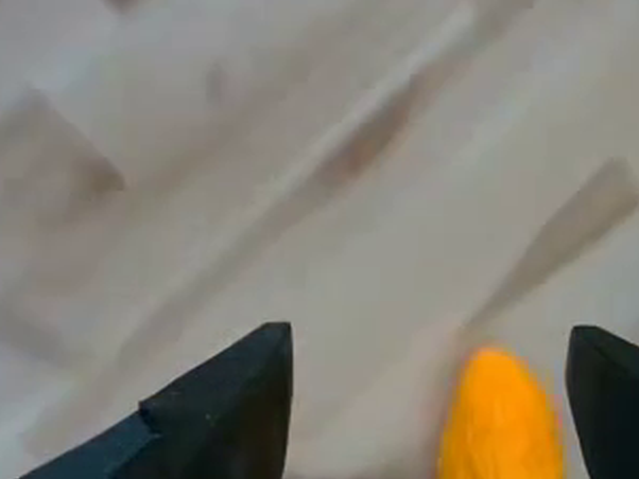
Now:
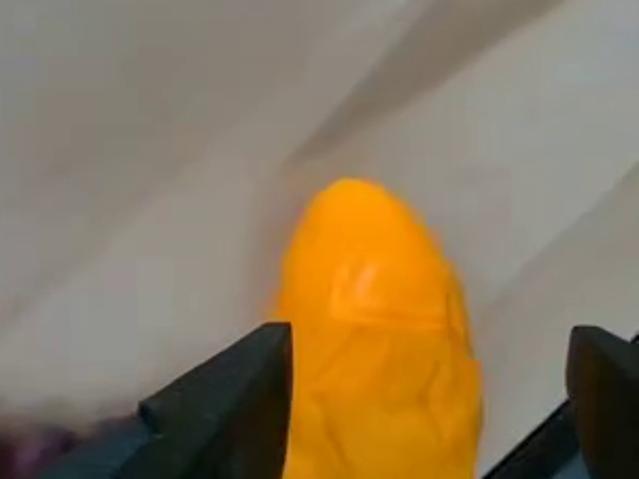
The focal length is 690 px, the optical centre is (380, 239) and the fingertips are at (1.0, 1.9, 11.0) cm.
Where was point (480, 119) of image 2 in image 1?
[555, 308]
